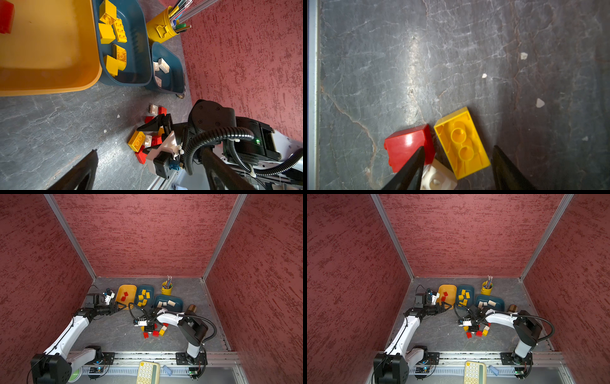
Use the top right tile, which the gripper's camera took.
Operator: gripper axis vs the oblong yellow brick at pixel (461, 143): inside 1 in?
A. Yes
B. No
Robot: A
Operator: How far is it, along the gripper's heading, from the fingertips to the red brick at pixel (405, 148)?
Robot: 0.006 m.
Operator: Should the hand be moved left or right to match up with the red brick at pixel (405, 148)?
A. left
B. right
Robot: A
